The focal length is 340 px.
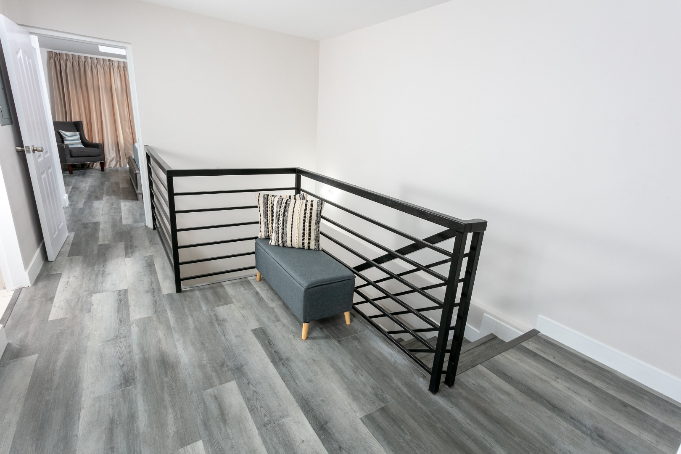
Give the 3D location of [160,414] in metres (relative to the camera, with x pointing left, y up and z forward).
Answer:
(0.77, -0.80, 1.47)

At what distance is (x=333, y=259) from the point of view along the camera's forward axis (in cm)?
224

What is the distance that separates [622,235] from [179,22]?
4.20 m

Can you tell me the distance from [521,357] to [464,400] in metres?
0.61

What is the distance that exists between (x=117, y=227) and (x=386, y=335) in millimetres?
3236

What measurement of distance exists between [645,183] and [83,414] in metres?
2.91

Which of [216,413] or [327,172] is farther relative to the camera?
[327,172]

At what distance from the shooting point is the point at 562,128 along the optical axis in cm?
213

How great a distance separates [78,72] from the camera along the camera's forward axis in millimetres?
7066

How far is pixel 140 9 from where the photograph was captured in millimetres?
3322

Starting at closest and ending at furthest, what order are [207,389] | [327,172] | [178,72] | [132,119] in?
1. [207,389]
2. [178,72]
3. [327,172]
4. [132,119]

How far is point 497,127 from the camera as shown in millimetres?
2494

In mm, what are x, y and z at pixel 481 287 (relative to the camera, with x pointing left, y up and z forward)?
(-1121, -479, 2721)

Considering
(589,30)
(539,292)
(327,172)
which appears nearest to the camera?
(589,30)

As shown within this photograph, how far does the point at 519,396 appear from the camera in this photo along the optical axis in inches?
67.0

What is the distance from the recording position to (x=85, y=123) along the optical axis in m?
7.34

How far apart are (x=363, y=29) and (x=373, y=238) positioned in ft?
7.43

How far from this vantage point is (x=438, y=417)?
1.54 metres

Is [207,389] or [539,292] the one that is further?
[539,292]

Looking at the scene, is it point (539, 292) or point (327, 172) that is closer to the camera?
point (539, 292)

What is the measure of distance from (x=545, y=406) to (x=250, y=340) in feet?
5.13

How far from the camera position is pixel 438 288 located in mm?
3080

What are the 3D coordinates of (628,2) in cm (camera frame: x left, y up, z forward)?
(-151, 118, 180)
